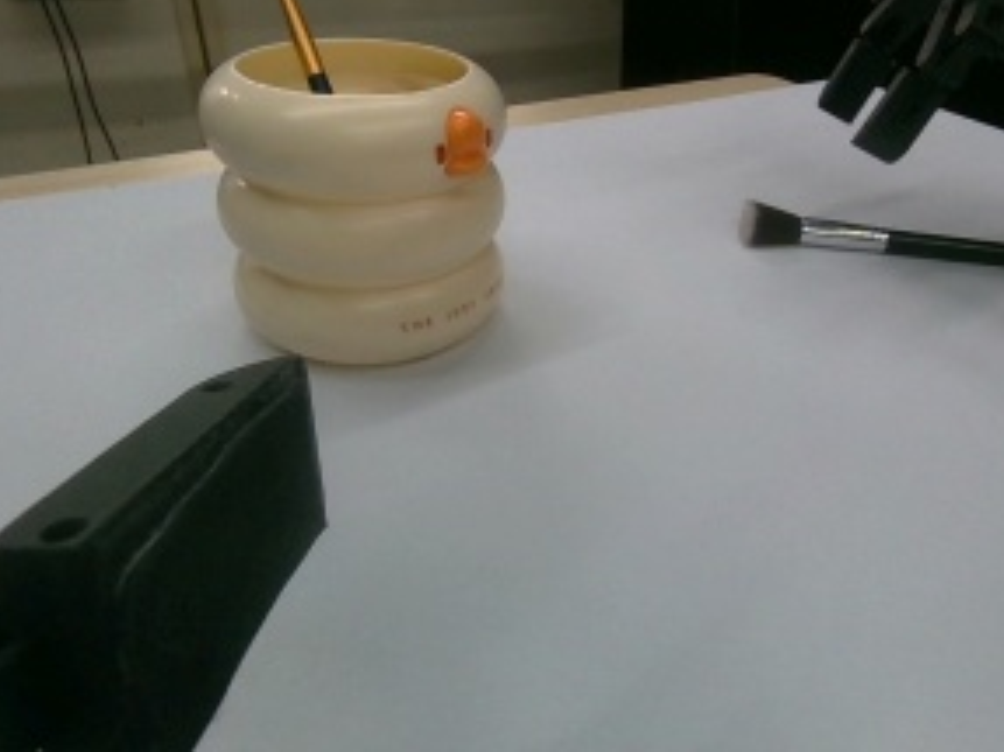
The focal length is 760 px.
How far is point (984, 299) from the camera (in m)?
0.366
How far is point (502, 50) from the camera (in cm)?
176.3
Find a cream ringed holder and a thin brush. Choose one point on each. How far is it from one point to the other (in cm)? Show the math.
Cream ringed holder: at (351, 204), depth ≈ 24.7 cm
Thin brush: at (295, 29), depth ≈ 28.0 cm
Difference in the image plane ≈ 7.8 cm
Depth difference = 28.0 - 24.7 = 3.3 cm
Total distance = √(difference in the image plane² + depth difference²) = √(7.8² + 3.3²) = 8.5 cm
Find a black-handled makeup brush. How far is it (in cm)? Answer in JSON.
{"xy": [883, 239], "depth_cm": 39.3}
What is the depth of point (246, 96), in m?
0.235
